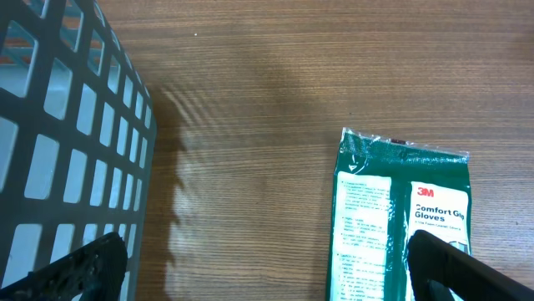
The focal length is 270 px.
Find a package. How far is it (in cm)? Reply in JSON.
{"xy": [401, 195], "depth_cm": 25.9}
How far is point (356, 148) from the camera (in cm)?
27.9
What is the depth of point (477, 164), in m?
0.283
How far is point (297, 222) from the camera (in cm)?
26.8
